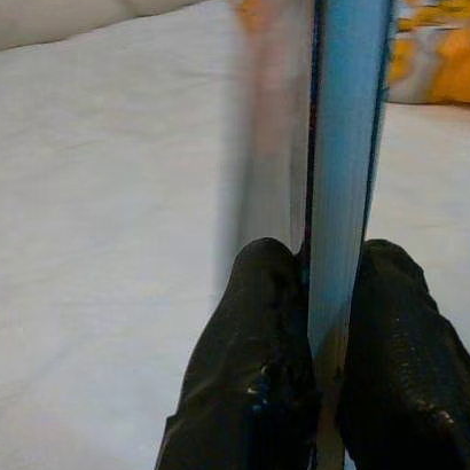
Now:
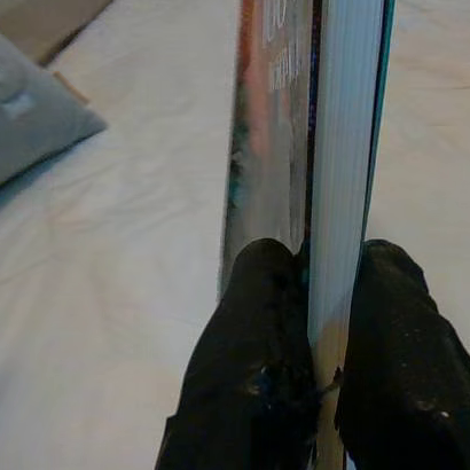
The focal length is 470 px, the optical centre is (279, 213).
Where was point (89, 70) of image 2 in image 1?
out of view
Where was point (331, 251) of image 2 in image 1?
moved
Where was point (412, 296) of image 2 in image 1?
on the gripper
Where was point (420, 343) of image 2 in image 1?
on the gripper
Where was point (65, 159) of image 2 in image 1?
out of view
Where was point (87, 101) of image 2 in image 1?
out of view
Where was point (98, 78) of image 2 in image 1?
out of view
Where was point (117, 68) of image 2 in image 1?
out of view
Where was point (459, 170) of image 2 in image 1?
[137, 196]
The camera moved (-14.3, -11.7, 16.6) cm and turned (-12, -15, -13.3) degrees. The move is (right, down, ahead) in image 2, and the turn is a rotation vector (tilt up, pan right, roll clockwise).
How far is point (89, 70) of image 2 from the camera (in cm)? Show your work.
In image 1: out of view, so can't triangulate
Estimated depth ≈ 60.3 cm
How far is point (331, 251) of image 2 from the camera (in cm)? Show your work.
In image 1: it moved, so can't triangulate
Estimated depth ≈ 7.2 cm
